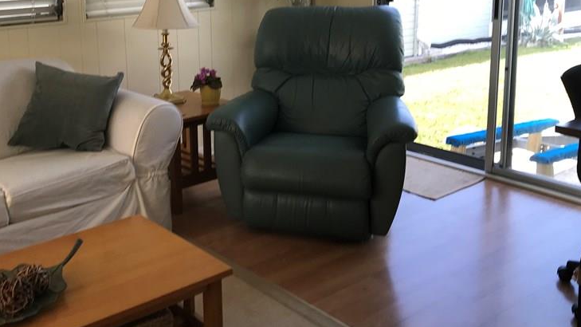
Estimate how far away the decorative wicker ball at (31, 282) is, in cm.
177.6
